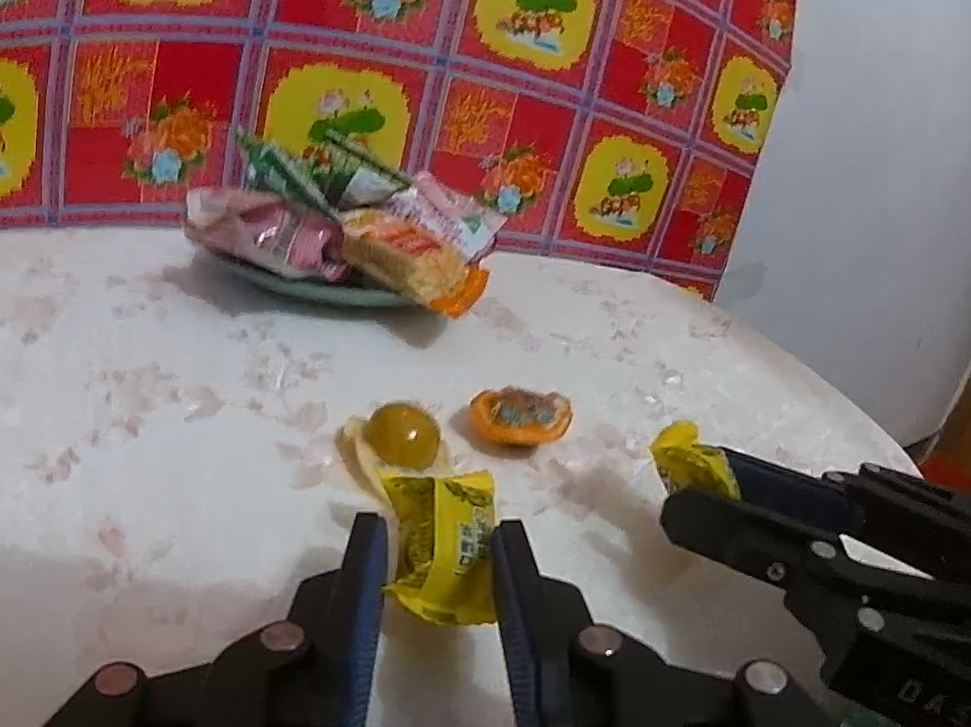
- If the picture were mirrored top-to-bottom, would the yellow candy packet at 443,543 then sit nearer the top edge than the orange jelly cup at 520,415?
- yes
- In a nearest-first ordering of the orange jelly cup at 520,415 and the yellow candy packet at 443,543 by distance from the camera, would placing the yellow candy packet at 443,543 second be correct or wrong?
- wrong
